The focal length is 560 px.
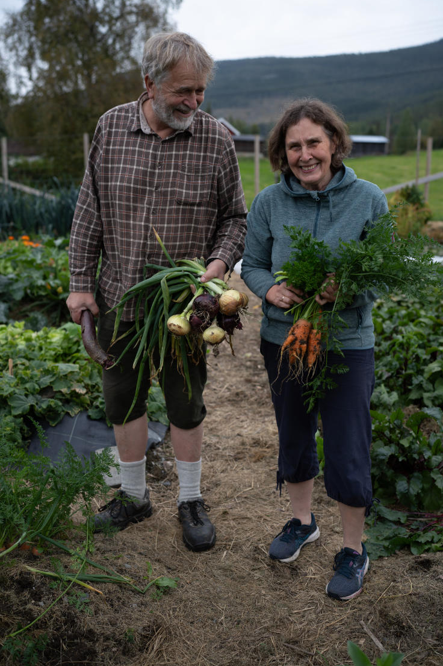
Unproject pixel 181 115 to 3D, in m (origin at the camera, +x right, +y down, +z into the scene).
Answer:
(-0.16, -0.85, 2.20)

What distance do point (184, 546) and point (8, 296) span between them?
10.8 ft

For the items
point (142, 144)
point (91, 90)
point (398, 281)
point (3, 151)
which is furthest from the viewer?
point (91, 90)

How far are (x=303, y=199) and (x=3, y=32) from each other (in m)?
21.2

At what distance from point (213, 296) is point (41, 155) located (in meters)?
17.1

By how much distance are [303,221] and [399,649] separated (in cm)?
153

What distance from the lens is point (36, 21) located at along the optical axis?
19352mm

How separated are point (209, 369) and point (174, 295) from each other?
2.56 m

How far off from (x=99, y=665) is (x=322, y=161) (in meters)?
1.87

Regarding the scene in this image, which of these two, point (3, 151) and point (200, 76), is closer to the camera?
point (200, 76)

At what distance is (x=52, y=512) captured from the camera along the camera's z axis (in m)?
2.08

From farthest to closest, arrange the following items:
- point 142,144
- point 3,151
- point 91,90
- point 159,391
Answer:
point 91,90 > point 3,151 > point 159,391 > point 142,144

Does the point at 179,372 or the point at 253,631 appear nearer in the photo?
the point at 253,631

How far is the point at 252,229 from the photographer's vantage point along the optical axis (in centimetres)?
225

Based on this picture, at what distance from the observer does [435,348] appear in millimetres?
3712

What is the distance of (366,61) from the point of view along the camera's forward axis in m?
77.9

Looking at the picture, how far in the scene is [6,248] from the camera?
610 cm

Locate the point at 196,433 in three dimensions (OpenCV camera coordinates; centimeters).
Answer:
(-12, 47, 263)

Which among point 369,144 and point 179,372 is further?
point 369,144

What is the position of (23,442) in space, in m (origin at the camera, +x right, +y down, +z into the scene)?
(-1.13, 0.62, 3.22)

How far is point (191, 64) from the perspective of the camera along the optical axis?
209cm

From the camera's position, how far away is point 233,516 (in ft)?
9.48

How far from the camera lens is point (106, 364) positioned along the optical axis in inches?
92.7
